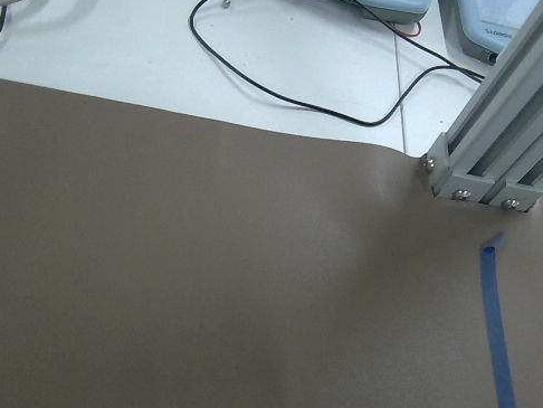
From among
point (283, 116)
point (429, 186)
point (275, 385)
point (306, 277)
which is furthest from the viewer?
point (283, 116)

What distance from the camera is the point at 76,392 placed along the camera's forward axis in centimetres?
21.5

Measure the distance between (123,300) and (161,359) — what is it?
33 mm

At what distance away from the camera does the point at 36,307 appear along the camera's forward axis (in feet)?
0.758

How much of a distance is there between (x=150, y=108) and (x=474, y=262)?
0.205m

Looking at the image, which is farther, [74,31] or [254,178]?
[74,31]

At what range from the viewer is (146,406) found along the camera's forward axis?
216 millimetres

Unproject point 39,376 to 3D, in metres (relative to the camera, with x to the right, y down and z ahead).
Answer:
(-0.095, 0.070, 0.216)

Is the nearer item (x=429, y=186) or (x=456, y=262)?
(x=456, y=262)

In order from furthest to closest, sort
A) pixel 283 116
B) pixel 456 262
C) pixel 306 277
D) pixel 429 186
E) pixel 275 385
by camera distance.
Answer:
pixel 283 116, pixel 429 186, pixel 456 262, pixel 306 277, pixel 275 385

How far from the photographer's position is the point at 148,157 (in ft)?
0.940

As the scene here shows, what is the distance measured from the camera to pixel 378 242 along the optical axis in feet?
0.929

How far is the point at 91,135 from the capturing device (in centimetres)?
28.8

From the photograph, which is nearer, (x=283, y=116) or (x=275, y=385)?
(x=275, y=385)

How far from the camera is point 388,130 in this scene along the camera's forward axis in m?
0.485

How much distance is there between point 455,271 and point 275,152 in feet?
0.401

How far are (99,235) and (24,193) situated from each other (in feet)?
0.140

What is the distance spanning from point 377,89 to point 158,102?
0.211 metres

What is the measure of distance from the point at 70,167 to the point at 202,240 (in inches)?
3.08

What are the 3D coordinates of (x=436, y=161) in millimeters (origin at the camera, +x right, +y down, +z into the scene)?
(97, -25, 302)

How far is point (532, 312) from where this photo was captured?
27.6 cm

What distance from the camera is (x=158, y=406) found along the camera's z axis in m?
0.217

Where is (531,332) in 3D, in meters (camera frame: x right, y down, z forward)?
(0.139, 0.069, 0.268)
